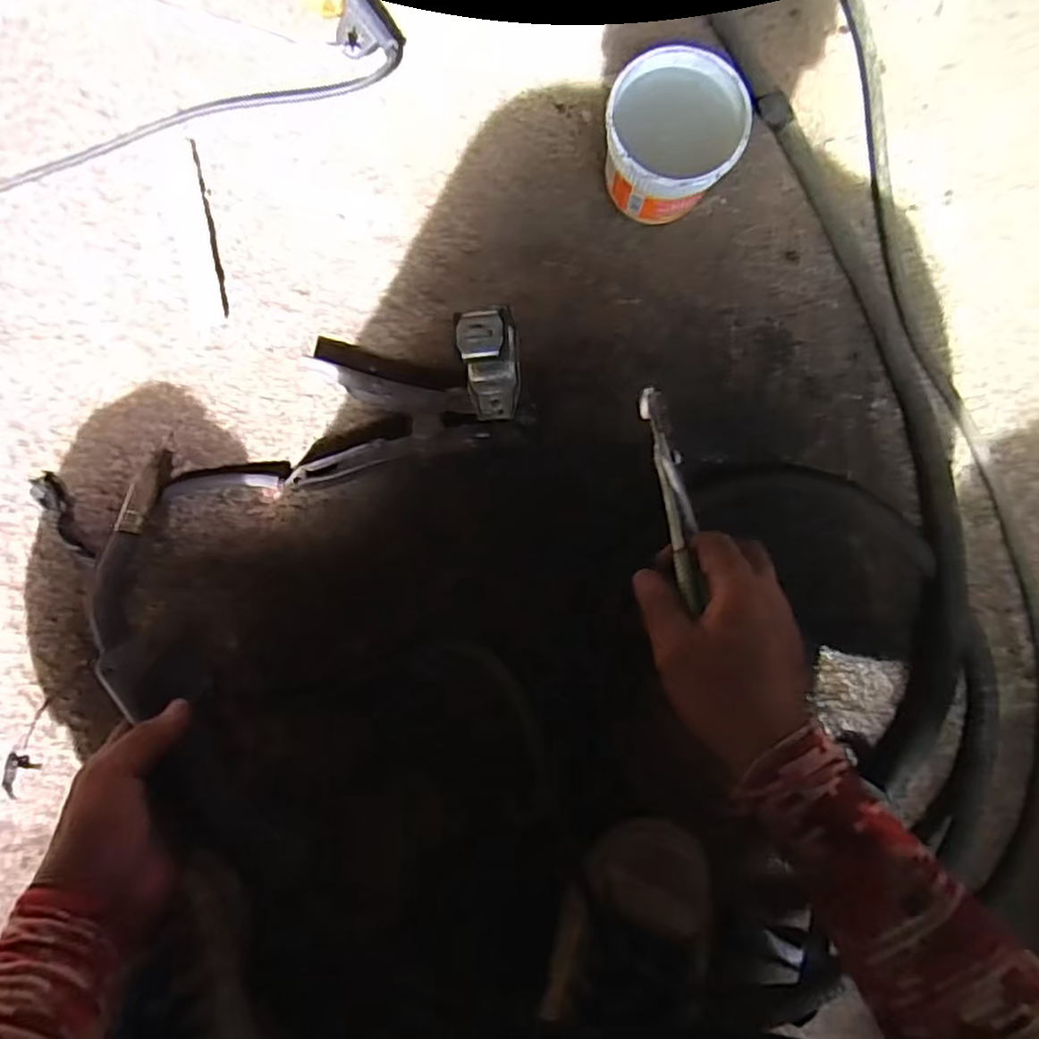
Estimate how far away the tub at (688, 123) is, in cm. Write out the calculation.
Edge pixels: (674, 43), (674, 221)
Real span ≈ 12.9 cm
Span in pixels = 221 − 43 = 178 px
Focal length ≈ 650 px
Distance from the camera = focal length × real span ÷ span in pixels = 650 × 12.9 ÷ 178 = 47.1 cm
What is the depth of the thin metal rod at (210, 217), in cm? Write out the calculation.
Edge pixels: (193, 139), (228, 318)
Real span ≈ 13.8 cm
Span in pixels = √((228 − 193)² + (318 − 139)²) = 182 px
Distance from the camera = focal length × real span ÷ span in pixels = 650 × 13.8 ÷ 182 = 49.3 cm
